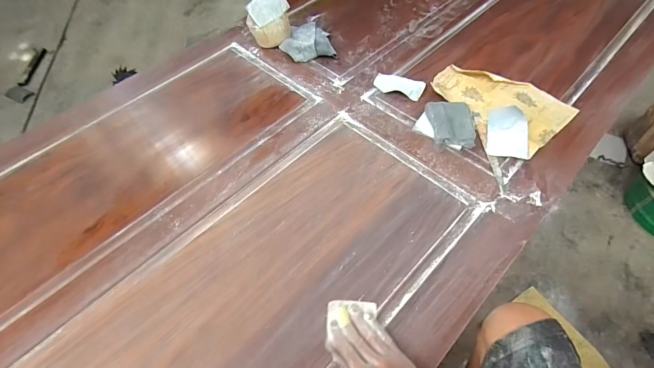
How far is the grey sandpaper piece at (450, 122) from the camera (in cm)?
65.1
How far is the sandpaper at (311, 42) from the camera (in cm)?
83.9
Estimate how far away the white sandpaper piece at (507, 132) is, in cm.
63.5
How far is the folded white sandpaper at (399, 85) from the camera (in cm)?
74.8
